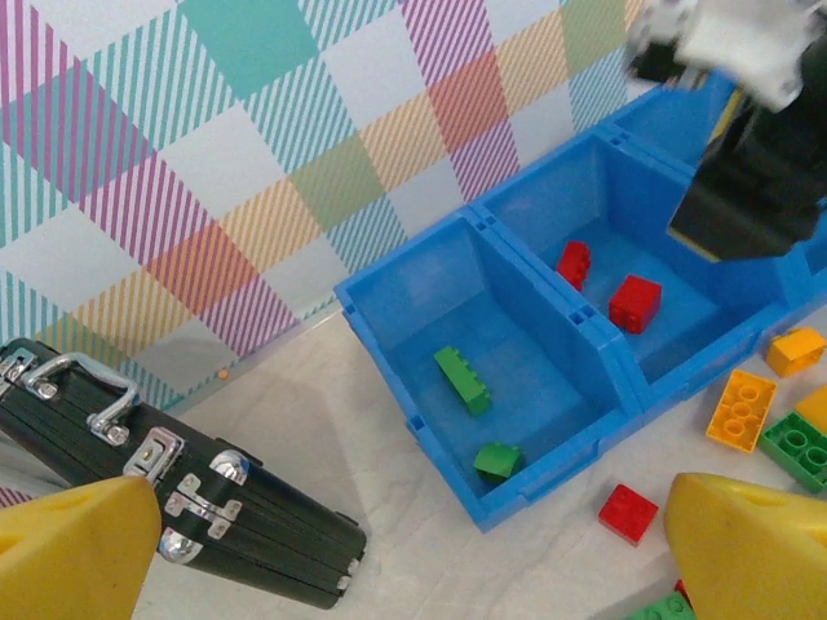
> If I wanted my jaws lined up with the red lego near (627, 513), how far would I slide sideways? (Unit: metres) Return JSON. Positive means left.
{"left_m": -0.165}
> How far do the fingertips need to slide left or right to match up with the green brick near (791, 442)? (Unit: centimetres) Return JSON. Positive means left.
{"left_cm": -29.0}
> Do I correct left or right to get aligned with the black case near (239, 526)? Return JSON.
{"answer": "left"}
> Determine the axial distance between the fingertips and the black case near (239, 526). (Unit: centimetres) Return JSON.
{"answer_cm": 13.9}
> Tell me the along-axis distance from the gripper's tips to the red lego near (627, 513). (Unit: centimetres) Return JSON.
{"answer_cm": 20.4}
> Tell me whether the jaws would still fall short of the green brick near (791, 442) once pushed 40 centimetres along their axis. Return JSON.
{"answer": false}
